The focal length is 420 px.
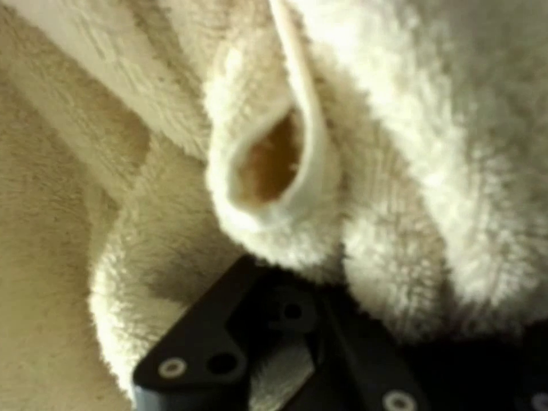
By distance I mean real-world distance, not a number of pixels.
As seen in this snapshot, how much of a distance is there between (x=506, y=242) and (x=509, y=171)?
14 millimetres

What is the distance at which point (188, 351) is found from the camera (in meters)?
0.092

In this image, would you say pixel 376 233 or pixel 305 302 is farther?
pixel 305 302

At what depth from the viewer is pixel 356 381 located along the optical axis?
74 mm

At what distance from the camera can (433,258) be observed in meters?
0.086

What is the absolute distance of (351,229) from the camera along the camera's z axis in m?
0.093

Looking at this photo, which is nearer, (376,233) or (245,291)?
(376,233)

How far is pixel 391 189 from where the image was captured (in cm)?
8.7

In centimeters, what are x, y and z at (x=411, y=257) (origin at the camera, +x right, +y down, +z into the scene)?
(2.9, 1.1, 8.6)

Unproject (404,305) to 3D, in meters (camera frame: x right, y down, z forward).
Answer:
(0.028, 0.021, 0.087)

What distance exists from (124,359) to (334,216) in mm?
69

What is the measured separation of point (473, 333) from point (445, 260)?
17 mm

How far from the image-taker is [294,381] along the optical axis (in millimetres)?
114

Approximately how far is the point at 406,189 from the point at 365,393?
40 millimetres

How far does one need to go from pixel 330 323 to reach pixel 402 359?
0.020 m

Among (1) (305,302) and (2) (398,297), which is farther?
(1) (305,302)

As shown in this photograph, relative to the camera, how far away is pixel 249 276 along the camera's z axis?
12.0 centimetres

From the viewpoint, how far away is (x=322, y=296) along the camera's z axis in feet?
0.346

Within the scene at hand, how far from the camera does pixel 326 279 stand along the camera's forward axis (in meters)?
0.102

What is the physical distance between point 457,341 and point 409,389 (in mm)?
28

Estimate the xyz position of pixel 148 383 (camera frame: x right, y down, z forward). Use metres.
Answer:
(-0.024, 0.035, 0.083)
